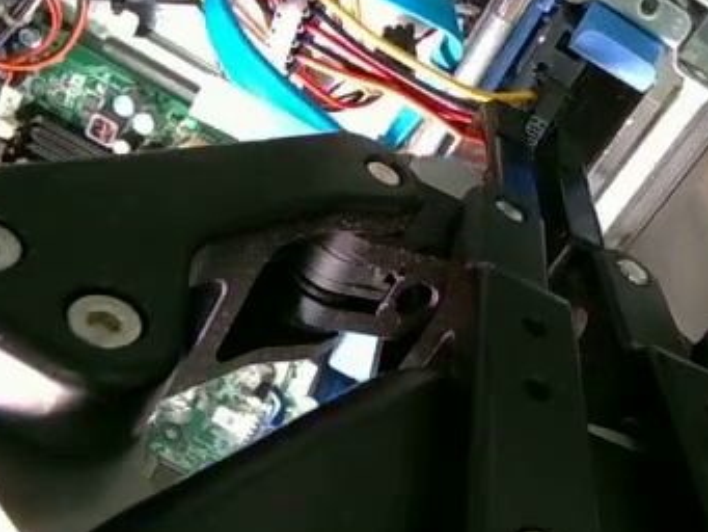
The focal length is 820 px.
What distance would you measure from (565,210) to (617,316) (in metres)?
0.027

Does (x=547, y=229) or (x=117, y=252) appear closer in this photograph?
(x=117, y=252)

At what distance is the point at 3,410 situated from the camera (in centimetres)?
7.2

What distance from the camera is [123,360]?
71 mm

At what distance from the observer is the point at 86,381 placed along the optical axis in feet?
0.227

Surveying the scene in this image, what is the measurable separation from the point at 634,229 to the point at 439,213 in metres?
0.233

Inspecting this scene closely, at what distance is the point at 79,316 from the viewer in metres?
0.073

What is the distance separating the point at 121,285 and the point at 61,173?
0.017 m

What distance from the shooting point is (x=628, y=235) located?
1.079 feet

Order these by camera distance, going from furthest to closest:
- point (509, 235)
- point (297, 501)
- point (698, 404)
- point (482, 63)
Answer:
point (482, 63), point (509, 235), point (698, 404), point (297, 501)

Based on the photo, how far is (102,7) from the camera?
323mm

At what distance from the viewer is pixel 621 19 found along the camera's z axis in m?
0.146

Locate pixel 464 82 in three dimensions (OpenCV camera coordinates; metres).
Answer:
(0.023, -0.038, 0.168)

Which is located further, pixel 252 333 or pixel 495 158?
pixel 495 158

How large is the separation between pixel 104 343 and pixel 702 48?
127mm

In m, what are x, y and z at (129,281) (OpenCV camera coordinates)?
(-0.020, 0.001, 0.078)

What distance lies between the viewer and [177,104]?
13.08 inches

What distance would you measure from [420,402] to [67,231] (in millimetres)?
38

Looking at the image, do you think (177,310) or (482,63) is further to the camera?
(482,63)

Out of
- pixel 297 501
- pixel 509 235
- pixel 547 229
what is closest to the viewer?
pixel 297 501

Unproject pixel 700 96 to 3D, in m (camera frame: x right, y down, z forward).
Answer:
(0.067, -0.033, 0.150)

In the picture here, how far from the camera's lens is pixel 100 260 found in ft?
0.260
